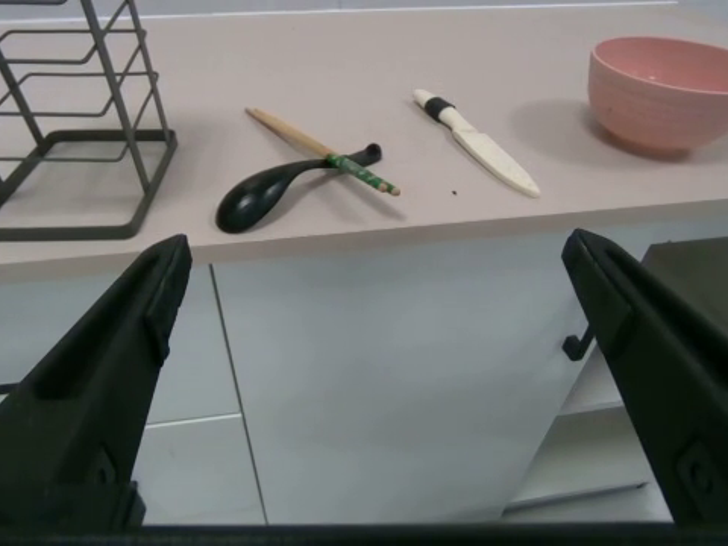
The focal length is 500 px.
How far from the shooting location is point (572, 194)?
41.3 centimetres

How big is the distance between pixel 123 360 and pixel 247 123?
44.6 cm

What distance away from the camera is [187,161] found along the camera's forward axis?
1.414ft

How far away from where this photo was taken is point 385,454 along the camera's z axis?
0.625m

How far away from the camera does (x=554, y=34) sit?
2.509ft

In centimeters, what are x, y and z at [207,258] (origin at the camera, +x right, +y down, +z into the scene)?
(-11.2, -1.0, 34.9)

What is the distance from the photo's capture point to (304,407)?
0.518 meters

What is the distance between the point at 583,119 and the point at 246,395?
0.448 meters

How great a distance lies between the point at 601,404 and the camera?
0.688m

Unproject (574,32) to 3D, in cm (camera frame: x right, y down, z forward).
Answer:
(32.3, -37.1, 77.6)

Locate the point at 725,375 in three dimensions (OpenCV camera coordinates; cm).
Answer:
(6.1, 1.7, 8.5)

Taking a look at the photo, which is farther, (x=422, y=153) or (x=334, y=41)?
(x=334, y=41)

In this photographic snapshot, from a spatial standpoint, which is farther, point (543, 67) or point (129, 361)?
point (543, 67)

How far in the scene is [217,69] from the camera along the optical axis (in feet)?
1.993

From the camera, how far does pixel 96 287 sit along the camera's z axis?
363 mm

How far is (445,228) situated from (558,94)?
1.018ft

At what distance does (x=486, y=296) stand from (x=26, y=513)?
425 millimetres

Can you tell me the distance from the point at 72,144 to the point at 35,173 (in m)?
0.052

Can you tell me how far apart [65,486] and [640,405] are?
0.328ft

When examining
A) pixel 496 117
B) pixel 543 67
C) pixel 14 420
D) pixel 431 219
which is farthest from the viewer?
pixel 543 67

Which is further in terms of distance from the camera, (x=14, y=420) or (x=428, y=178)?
(x=428, y=178)

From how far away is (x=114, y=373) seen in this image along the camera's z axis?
0.271 ft

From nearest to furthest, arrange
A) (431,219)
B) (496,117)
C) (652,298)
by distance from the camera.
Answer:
(652,298), (431,219), (496,117)
